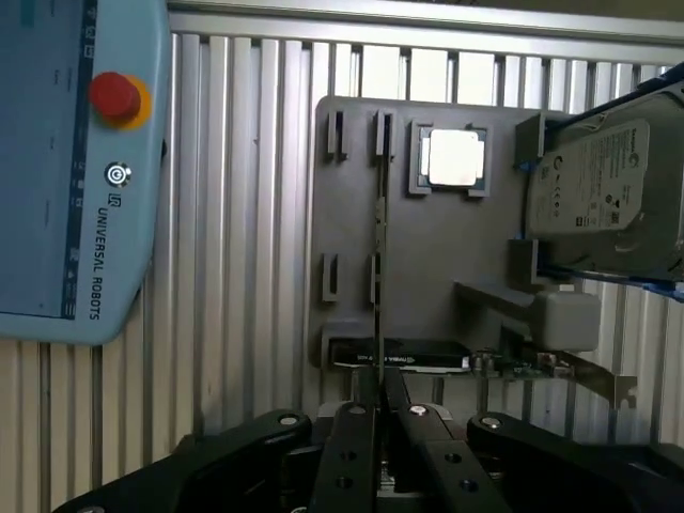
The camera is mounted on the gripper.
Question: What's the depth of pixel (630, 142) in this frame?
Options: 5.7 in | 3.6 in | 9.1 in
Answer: 9.1 in

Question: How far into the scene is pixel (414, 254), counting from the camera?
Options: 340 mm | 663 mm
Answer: 340 mm

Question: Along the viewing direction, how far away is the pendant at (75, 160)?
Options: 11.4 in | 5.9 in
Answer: 11.4 in

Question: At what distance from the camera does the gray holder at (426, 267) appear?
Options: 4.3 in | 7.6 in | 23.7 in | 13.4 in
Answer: 13.4 in

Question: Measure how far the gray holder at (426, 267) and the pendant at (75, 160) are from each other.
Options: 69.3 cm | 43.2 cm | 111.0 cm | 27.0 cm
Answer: 27.0 cm

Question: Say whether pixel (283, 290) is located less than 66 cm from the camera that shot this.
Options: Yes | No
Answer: Yes

